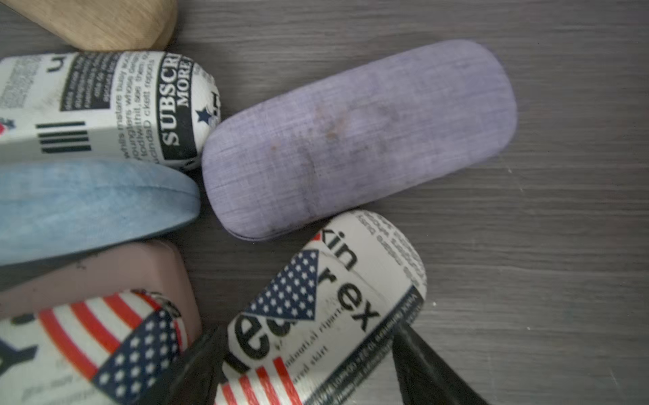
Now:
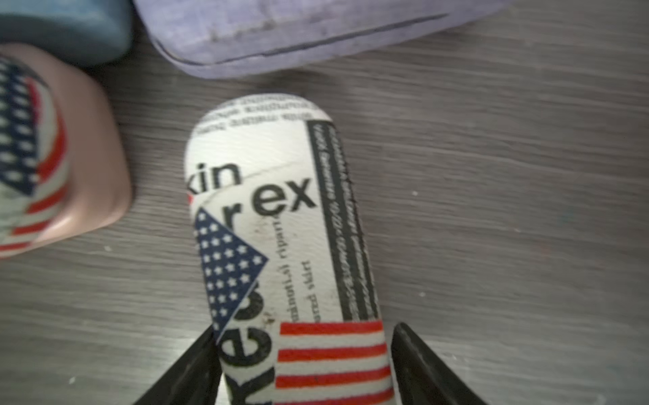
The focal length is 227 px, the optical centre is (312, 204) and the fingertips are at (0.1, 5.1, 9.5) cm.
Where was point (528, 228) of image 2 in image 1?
[538, 326]
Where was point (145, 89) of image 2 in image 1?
[208, 241]
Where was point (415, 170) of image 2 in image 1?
[432, 285]
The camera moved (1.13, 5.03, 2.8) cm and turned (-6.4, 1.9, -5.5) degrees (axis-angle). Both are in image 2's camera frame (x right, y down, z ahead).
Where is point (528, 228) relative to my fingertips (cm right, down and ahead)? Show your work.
Same point in image 1: (538, 326)
Lens distortion: small, but non-square pixels can throw off triangulation
Depth ≈ 11.2 cm
Right of the camera = (x - centre x) * depth / focal length = (528 - 312) * 11.2 / 227 = 10.7 cm
Down from the camera = (y - centre y) * depth / focal length = (228 - 204) * 11.2 / 227 = 1.2 cm
Offset = (right, down, depth) - fingertips = (10.7, 1.2, 11.2) - (0.1, 5.1, 9.5) = (10.6, -3.9, 1.7) cm
Between the fingers? no
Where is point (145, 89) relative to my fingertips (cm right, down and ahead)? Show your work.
Same point in image 1: (208, 241)
Lens distortion: small, but non-square pixels can throw off triangulation
Depth ≈ 10.8 cm
Right of the camera ≈ -7.9 cm
Down from the camera ≈ -5.1 cm
Offset = (right, down, depth) - fingertips = (-7.9, -5.1, 10.8) - (0.1, 5.1, 9.5) = (-8.0, -10.2, 1.3) cm
Between the fingers? no
